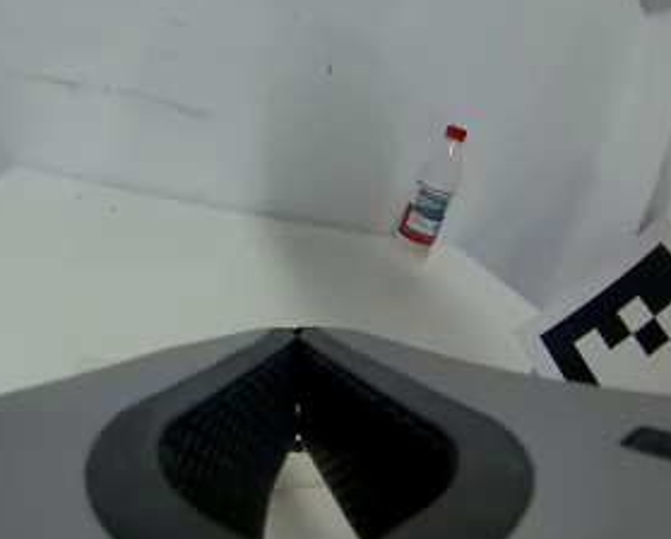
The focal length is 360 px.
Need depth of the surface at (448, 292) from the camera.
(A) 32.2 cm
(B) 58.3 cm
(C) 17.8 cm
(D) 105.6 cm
B

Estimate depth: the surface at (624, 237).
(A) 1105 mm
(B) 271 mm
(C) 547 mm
A

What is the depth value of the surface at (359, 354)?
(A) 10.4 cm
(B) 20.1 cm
A

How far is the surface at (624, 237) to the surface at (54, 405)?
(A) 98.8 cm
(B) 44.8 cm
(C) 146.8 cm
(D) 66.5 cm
C

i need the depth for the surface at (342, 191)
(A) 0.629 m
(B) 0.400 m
A

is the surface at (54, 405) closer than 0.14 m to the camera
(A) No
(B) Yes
B

